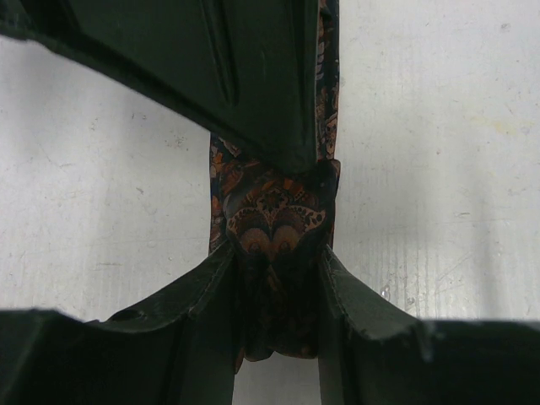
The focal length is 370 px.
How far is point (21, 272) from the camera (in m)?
0.17
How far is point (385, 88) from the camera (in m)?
0.17
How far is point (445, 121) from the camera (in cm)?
17.0
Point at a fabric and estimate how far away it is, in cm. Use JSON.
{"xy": [272, 207], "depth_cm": 12.4}
